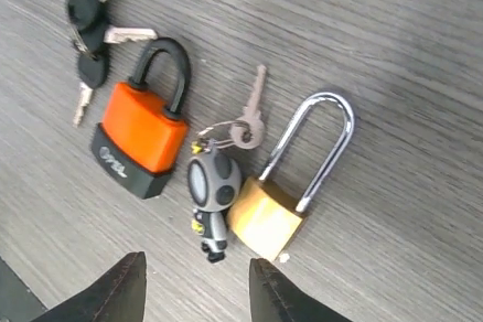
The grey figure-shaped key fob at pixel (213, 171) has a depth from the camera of 18.0cm.
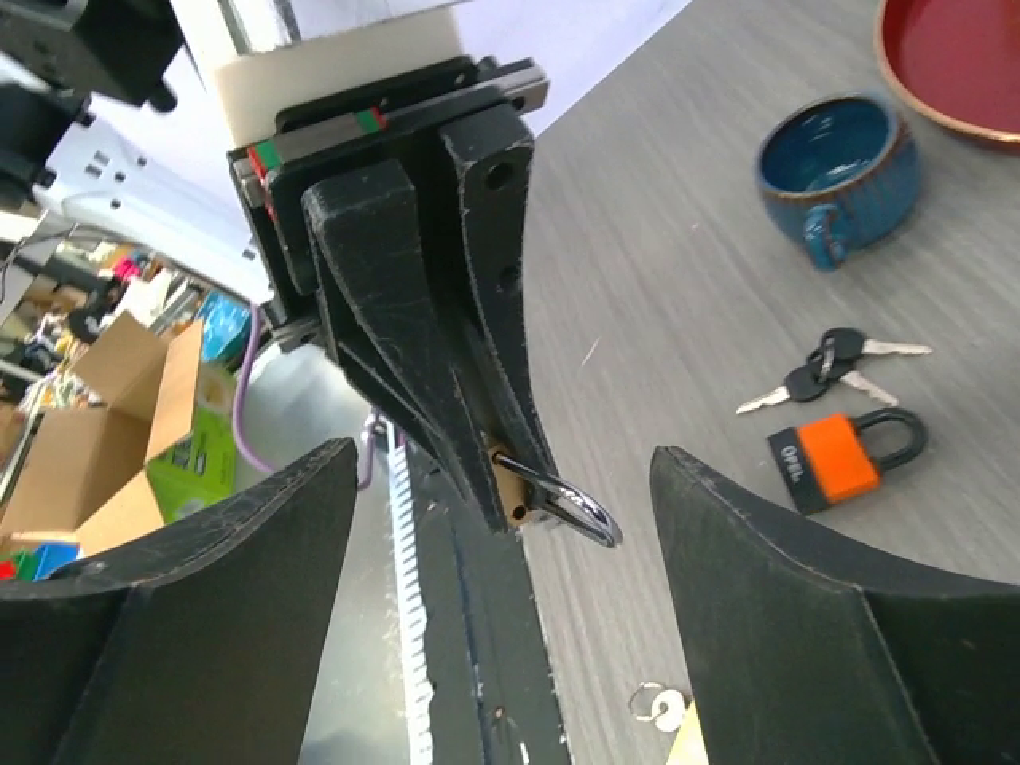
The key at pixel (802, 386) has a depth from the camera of 36.3cm.
